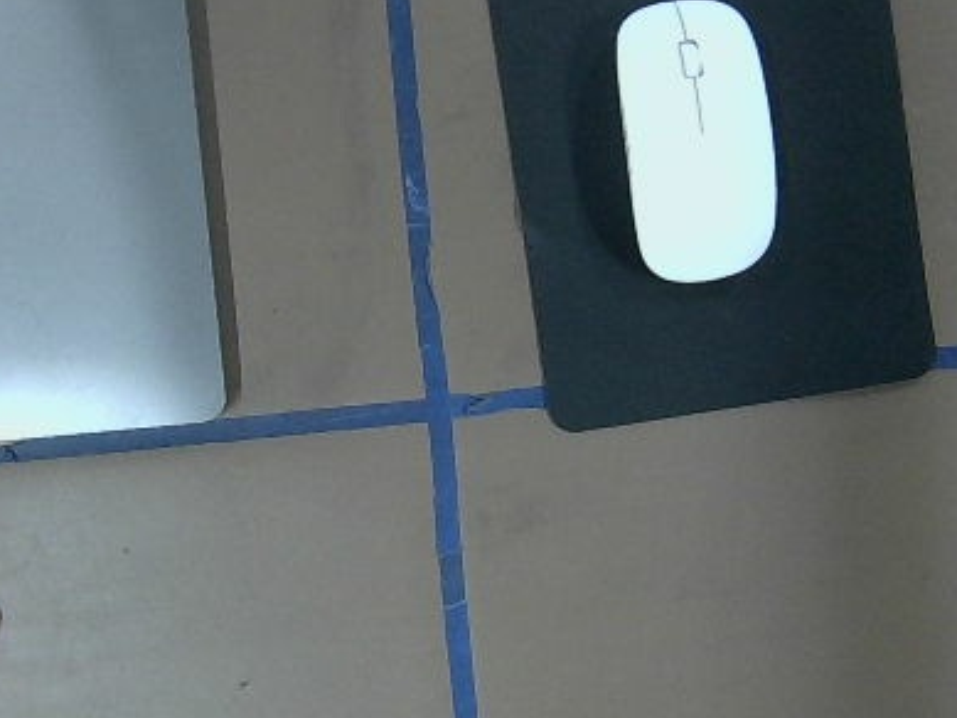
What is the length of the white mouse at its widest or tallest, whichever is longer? 11.2 centimetres
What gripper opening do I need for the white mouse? 5.9 centimetres
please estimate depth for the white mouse 45.3 centimetres
